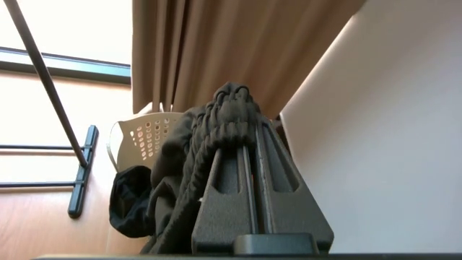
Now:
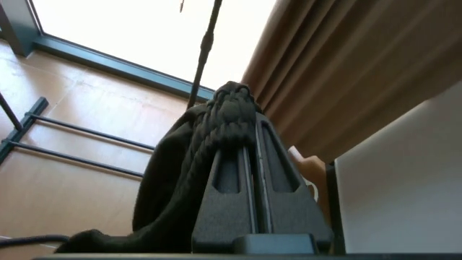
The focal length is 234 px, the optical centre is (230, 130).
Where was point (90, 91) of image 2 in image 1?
out of view
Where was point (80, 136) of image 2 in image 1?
out of view
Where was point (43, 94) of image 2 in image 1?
out of view
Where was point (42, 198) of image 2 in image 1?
out of view
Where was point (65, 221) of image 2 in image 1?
out of view
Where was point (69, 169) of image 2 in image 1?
out of view
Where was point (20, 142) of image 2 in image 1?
out of view
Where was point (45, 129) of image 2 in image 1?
out of view
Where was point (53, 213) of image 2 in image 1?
out of view
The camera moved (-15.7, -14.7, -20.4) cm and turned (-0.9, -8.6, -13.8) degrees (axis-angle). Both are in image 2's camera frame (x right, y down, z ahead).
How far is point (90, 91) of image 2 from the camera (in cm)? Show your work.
Match in image 1: out of view, so can't triangulate
Depth by eye: about 148.0 cm
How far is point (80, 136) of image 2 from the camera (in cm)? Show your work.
Match in image 1: out of view, so can't triangulate
Depth by eye: about 129.8 cm
